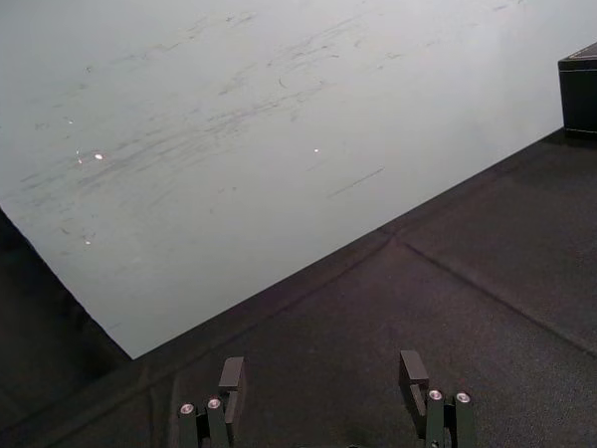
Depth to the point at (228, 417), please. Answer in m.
about 0.149 m

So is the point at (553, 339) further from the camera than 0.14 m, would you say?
yes

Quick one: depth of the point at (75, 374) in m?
about 0.602 m

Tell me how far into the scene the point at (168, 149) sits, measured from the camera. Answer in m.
about 0.624 m

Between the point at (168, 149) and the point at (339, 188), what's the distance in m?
about 0.288 m

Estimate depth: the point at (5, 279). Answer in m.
about 0.583 m

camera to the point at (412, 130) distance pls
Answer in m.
about 0.686 m

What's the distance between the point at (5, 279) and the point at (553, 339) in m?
about 0.685 m

